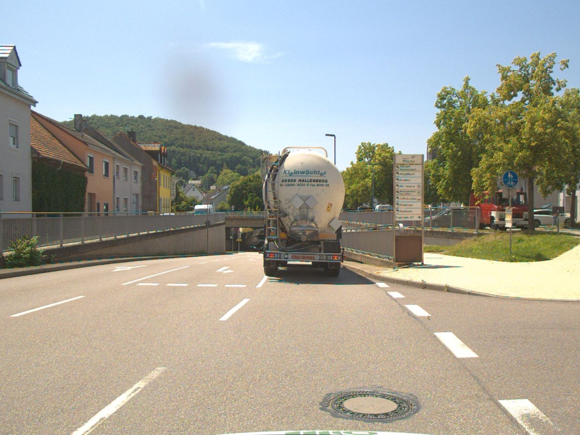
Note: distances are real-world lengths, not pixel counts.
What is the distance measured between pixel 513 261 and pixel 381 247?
5.99 metres

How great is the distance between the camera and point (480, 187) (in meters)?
32.9

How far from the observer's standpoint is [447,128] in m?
37.5

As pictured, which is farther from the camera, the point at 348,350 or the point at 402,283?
the point at 402,283

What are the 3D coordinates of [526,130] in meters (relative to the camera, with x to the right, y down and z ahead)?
(11.29, -3.98, 27.77)

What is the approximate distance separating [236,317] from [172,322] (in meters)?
1.04

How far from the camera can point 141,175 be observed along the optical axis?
67.9 metres

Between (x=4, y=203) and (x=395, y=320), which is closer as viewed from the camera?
(x=395, y=320)

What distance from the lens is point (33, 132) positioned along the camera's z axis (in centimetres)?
4135

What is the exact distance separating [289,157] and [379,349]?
35.8 ft

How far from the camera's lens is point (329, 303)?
11203mm

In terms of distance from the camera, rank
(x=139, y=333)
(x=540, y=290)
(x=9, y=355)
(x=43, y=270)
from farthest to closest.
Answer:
(x=43, y=270)
(x=540, y=290)
(x=139, y=333)
(x=9, y=355)

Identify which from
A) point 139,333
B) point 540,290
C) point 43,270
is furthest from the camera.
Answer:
point 43,270

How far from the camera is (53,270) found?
19.3 metres

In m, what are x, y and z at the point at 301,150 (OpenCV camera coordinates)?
(0.33, -1.92, 17.51)

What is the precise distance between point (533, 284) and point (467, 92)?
1130 inches

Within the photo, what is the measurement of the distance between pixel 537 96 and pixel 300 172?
58.3 ft

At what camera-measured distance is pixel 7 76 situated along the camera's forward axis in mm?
33181

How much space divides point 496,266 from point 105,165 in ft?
140

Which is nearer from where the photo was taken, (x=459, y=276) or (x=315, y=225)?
(x=459, y=276)

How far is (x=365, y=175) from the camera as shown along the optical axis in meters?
67.3

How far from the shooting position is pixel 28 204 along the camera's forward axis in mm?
34823

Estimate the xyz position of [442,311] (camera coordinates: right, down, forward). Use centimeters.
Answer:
(257, 152, 982)
